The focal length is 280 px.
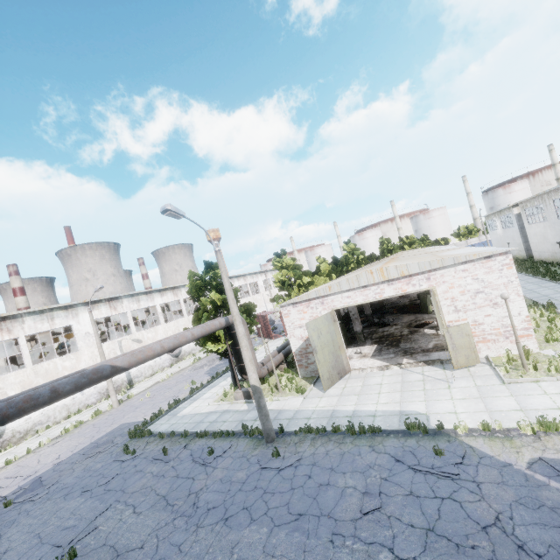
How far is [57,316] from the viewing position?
2580 centimetres

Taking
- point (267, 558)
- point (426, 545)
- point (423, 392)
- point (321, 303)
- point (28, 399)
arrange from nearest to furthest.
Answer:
point (426, 545) < point (267, 558) < point (28, 399) < point (423, 392) < point (321, 303)

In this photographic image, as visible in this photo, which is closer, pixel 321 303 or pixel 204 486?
pixel 204 486

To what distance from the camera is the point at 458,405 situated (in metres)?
10.9

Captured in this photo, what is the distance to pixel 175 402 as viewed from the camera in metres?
19.9

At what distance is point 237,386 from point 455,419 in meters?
12.9

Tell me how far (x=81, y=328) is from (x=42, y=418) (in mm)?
7938

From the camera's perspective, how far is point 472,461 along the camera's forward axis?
809cm

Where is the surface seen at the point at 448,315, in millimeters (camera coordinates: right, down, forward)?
(8798, 1851, 14625)

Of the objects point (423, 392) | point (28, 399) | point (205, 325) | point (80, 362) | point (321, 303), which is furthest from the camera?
point (80, 362)

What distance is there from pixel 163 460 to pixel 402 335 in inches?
681

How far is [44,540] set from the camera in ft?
32.4

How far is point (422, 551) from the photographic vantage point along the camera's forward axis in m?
6.10

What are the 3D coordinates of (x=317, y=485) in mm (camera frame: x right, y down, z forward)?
(1176, 6487, 8852)

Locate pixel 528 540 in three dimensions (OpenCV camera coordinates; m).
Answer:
(5.10, 5.35, 5.76)

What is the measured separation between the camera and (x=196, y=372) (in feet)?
93.5

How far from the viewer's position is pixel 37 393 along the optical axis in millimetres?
8109

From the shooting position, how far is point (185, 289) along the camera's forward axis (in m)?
40.6

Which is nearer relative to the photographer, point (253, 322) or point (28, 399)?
point (28, 399)

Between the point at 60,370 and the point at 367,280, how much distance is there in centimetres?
2736

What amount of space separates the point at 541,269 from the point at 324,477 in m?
36.1

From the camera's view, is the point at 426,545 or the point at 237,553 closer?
the point at 426,545

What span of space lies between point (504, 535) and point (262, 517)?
5936mm
